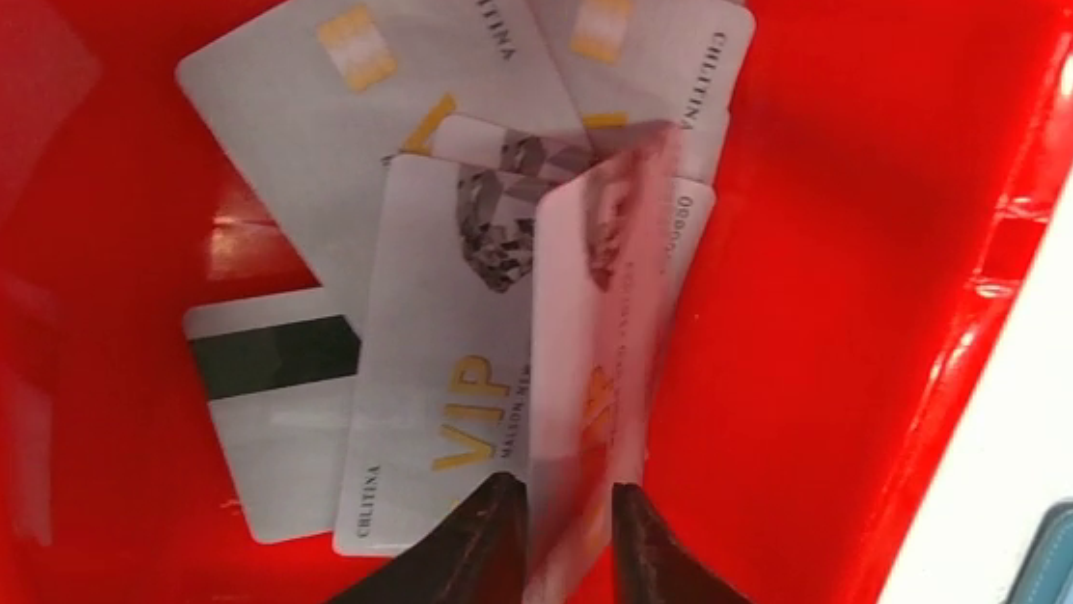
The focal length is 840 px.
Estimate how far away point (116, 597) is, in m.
0.148
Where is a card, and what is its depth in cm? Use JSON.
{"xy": [271, 344], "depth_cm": 15.4}
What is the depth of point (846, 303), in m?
0.121
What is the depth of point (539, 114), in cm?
14.5
